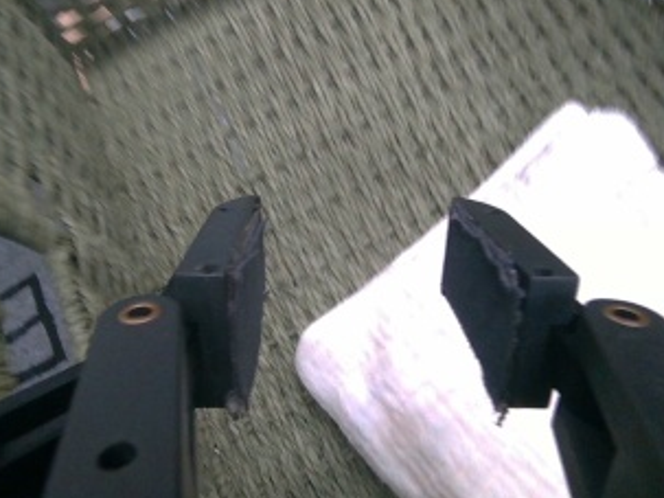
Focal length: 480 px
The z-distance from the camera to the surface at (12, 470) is 6cm.
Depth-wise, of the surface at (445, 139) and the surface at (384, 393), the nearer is the surface at (384, 393).
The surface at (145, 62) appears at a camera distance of 24cm.
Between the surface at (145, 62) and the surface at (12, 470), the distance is 23cm.
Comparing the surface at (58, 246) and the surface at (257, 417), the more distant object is the surface at (257, 417).
